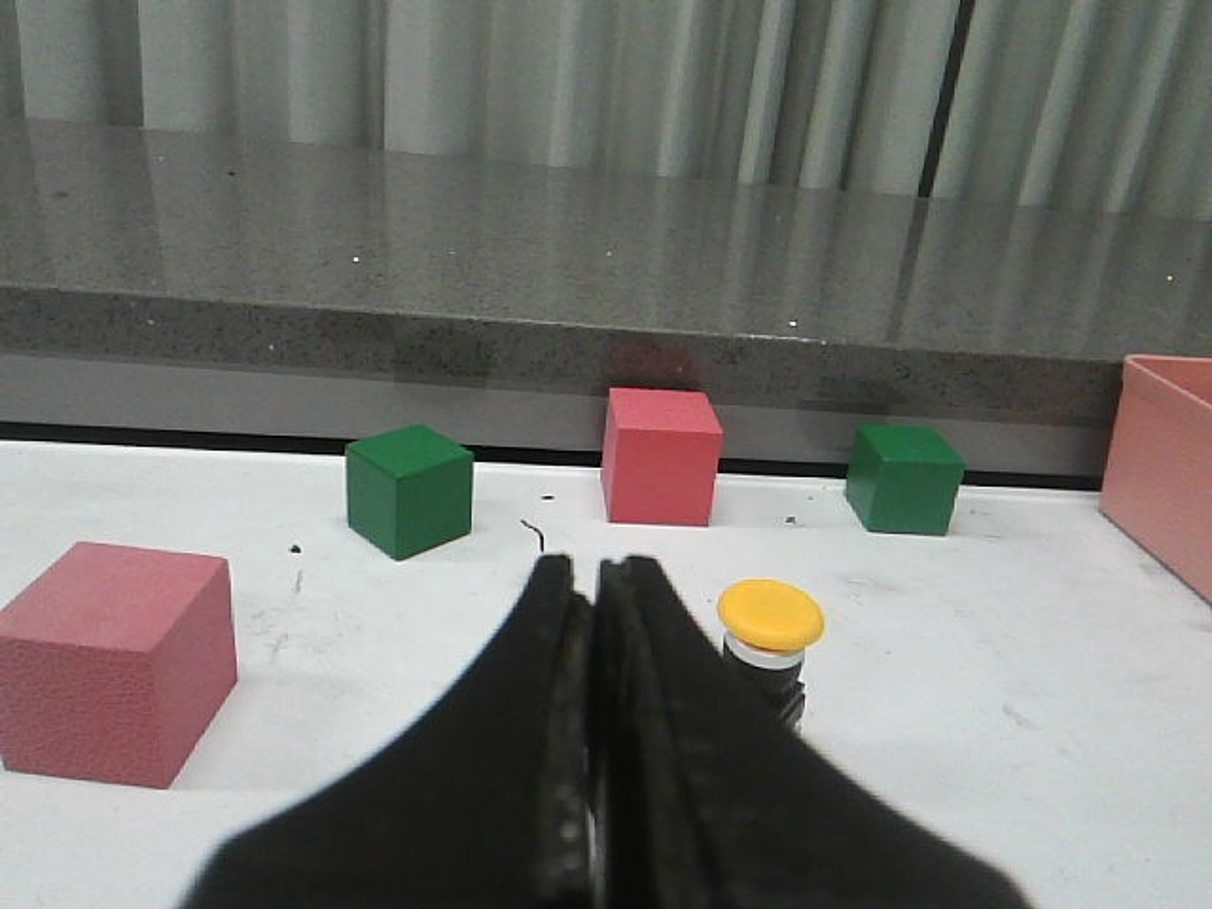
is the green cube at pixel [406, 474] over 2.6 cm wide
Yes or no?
Yes
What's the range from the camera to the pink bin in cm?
Around 53.9 cm
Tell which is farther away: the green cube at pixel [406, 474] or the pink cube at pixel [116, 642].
The green cube
